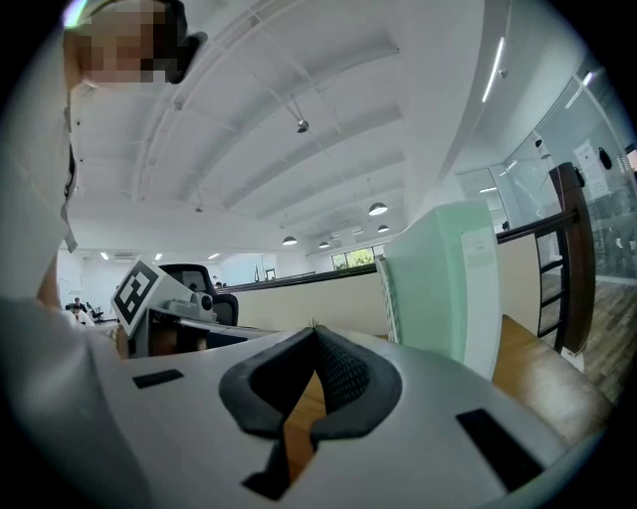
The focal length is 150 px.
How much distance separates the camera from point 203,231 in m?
4.650

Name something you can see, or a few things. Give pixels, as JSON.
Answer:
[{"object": "folder", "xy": [449, 282]}]

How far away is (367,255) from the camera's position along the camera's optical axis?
5.991 meters

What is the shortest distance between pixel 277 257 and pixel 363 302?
5.537 meters

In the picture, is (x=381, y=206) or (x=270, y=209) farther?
(x=270, y=209)

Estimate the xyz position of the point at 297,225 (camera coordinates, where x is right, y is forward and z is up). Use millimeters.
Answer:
(-805, 6000, 1088)

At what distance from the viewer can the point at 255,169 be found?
10.672 ft

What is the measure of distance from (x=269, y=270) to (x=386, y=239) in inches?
193.80

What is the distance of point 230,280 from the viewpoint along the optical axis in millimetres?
6126

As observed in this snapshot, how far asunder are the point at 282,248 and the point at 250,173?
324.7cm

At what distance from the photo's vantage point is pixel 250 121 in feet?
6.390

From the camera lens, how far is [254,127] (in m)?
1.943

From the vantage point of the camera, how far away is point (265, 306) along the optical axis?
860mm

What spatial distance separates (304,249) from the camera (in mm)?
6184

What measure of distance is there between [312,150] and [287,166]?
709 mm

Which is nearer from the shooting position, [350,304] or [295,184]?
[350,304]

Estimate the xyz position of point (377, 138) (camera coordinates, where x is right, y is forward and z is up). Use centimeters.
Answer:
(137.4, 278.1, 256.5)

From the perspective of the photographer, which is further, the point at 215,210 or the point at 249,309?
the point at 215,210
